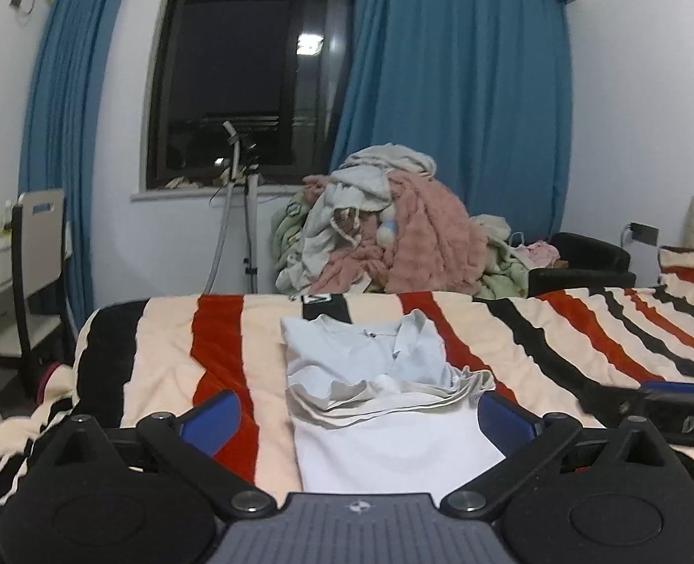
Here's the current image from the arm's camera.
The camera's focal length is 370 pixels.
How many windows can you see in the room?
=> I can see one window.
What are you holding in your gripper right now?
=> I'm not holding anything in my gripper.
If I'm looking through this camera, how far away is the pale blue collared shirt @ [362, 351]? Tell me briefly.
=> Looks like 52.2 centimetres.
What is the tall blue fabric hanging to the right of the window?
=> It is a curtain.
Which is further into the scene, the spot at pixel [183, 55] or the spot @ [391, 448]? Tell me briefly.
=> That would be the spot at pixel [183, 55].
